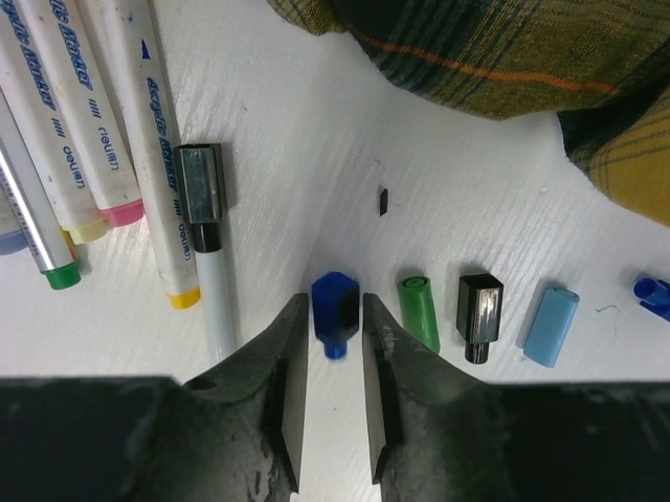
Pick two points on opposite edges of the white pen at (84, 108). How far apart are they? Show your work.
True span ~ 1.3 cm
Opposite edges: (64, 116), (108, 99)
Span in the image = sqrt((108 - 64)**2 + (116 - 99)**2) = 47 px
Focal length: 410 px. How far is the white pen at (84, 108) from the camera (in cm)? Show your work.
Depth = focal length * true span / span in the image = 410 * 1.3 / 47 = 11.3 cm
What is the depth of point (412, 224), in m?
0.14
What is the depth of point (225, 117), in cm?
12.7
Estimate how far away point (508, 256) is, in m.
0.15
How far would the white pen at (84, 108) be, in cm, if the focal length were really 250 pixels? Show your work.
Depth = focal length * true span / span in the image = 250 * 1.3 / 47 = 6.9 cm
